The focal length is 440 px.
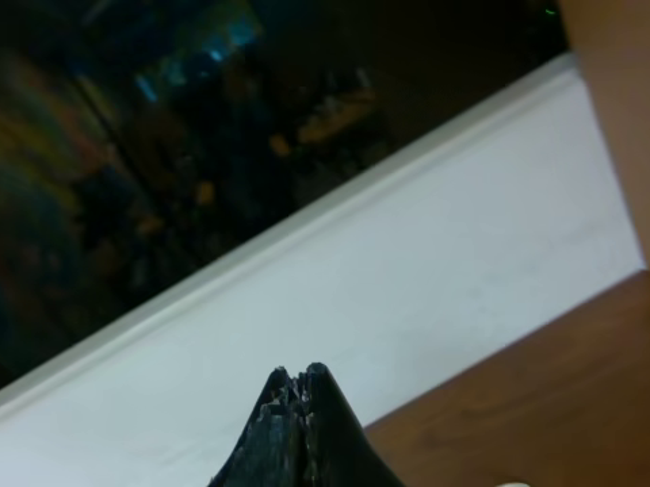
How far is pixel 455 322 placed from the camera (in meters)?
0.727

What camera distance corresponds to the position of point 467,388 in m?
0.729

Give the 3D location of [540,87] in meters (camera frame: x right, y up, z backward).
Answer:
(0.297, 0.217, -0.634)

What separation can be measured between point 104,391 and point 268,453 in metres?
0.674

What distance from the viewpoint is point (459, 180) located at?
645 millimetres

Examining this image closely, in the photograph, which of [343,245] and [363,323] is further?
[363,323]

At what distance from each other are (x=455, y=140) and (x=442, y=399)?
0.411 m

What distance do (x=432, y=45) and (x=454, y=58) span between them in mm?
40

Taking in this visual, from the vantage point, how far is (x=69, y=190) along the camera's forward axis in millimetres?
598

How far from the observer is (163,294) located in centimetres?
61.5

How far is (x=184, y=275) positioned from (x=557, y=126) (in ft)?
1.937

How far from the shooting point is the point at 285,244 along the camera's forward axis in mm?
615

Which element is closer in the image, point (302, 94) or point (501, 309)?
point (302, 94)

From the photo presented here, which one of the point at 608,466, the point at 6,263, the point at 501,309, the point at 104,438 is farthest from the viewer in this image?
the point at 501,309

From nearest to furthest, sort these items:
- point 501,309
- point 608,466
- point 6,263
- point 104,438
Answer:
point 608,466, point 6,263, point 104,438, point 501,309

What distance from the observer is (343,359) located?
0.700 m

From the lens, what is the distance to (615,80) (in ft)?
1.947

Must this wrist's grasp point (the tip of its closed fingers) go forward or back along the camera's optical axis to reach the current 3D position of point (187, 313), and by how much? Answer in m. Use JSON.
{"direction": "forward", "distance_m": 0.518}

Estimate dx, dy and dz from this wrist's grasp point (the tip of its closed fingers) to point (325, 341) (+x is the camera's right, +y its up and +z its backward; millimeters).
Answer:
(9, -117, -587)

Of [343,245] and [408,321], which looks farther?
[408,321]

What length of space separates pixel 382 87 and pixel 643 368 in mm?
534

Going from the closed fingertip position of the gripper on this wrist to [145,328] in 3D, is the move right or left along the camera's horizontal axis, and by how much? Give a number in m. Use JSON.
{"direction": "left", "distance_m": 0.247}

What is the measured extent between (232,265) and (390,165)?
265 mm

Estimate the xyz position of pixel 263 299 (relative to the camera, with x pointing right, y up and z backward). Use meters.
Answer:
(-0.090, -0.081, -0.632)

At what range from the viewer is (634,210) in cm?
71.2

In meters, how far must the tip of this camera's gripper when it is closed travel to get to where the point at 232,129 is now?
0.581

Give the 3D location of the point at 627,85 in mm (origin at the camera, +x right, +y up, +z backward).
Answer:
(376, 197, -581)
